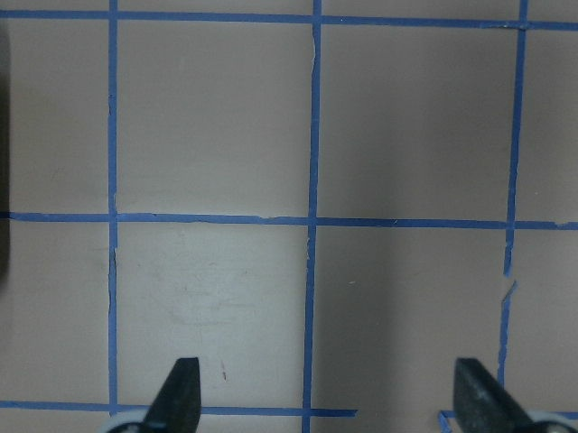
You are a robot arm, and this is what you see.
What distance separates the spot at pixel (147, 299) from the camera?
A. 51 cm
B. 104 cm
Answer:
A
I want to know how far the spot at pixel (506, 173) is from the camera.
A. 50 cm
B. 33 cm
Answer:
A
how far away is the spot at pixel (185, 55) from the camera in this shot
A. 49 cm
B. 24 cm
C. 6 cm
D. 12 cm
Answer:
A
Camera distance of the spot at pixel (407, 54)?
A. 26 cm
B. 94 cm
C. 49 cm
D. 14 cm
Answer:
C
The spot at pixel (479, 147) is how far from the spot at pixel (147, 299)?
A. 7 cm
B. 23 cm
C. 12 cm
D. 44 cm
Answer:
D
